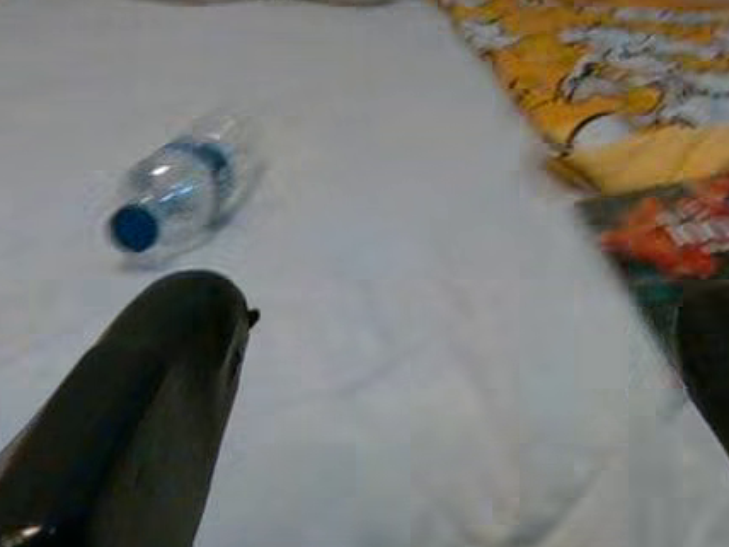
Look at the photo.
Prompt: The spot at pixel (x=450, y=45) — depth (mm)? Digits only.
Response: 1012

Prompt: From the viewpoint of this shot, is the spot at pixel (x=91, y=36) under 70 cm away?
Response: No.

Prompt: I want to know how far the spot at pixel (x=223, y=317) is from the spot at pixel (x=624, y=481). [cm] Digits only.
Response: 30.4

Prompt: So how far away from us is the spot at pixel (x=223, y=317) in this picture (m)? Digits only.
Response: 0.096

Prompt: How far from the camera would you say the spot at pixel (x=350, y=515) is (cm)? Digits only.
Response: 33.6

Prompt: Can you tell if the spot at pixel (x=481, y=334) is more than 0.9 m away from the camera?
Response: No.

